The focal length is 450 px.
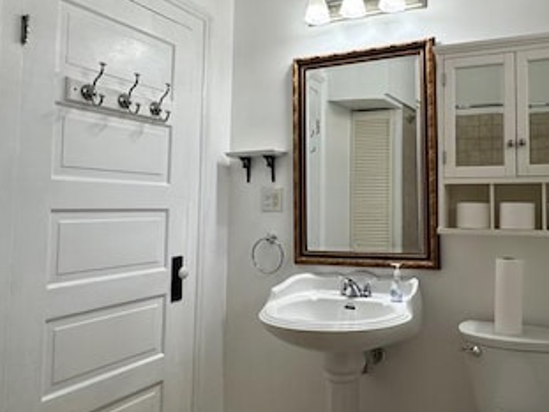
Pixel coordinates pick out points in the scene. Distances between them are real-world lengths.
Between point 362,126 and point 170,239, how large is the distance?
3.23 ft

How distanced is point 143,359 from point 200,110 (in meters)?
1.11

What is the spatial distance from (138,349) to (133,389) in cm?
15

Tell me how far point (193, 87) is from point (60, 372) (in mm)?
1242

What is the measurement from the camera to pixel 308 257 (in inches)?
82.5

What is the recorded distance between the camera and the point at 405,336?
1.60m

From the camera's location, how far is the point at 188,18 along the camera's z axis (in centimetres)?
213

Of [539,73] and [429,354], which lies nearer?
[539,73]

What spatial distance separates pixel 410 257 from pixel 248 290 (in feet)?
2.80

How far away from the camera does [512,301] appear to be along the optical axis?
1.47 metres

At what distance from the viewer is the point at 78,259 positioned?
69.5 inches

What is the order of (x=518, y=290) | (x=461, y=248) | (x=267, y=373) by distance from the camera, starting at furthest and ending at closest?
(x=267, y=373) > (x=461, y=248) > (x=518, y=290)

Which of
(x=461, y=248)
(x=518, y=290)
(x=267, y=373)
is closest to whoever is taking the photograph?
(x=518, y=290)

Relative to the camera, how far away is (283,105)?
222cm

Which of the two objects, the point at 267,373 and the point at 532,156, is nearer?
the point at 532,156

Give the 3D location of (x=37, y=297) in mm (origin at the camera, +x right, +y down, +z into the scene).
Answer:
(-740, 293, 1665)

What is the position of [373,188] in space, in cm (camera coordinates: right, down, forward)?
(46, -8, 195)

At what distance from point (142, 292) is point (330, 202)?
2.86 ft

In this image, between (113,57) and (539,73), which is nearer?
(539,73)

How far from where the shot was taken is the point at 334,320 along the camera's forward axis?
6.08ft

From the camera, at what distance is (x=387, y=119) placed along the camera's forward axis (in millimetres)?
1910

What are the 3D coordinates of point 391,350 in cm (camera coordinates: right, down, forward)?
(52, 63, 190)

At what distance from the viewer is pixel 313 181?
2.11m
